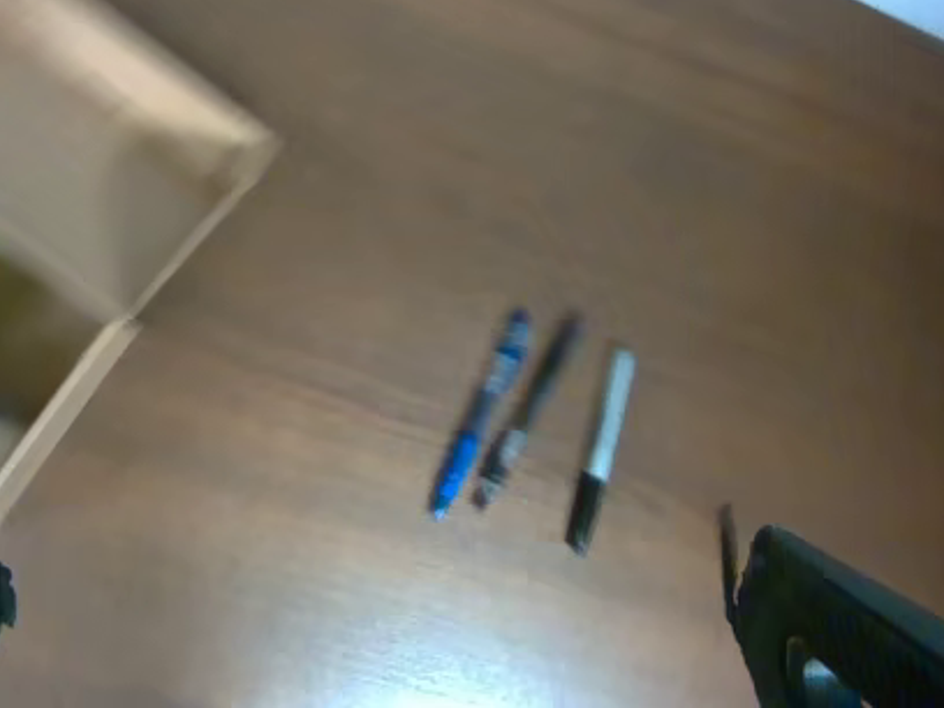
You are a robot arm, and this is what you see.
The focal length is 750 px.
(1) Would the blue pen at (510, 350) remain out ahead of the end effector after it moves 500 millimeters forward? (yes/no)
Solution: no
(2) I need to center on the blue pen. Shift left or right?
Solution: right
